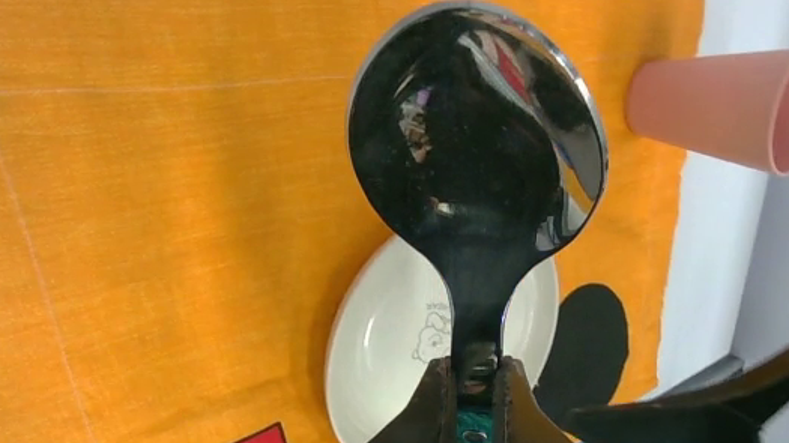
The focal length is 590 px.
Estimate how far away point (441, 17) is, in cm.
10.7
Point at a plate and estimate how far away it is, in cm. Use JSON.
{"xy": [382, 347], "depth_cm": 38.0}
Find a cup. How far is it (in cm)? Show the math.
Pixel: (728, 105)
Edge pixels: (726, 54), (726, 161)
Span in pixels = 161 − 54 = 107 px
Real span ≈ 7.6 cm
Depth = focal length × real span / span in pixels = 590 × 7.6 / 107 = 41.9 cm
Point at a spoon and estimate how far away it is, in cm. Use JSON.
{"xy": [478, 131], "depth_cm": 11.4}
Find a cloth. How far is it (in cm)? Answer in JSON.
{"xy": [166, 159], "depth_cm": 26.5}
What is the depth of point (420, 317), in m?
0.395
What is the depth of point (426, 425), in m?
0.097
